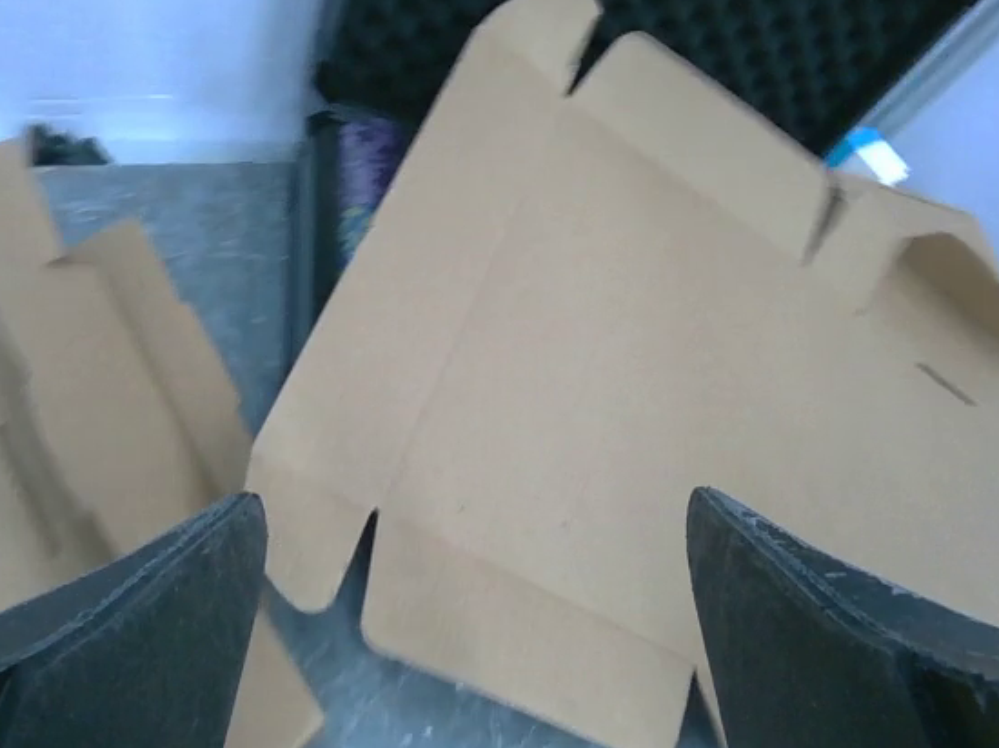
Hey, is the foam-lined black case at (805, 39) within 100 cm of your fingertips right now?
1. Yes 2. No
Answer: 1. Yes
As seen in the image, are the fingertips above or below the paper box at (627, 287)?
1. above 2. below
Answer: 2. below
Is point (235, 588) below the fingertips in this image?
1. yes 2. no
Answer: 1. yes
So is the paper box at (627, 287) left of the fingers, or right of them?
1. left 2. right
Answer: 2. right
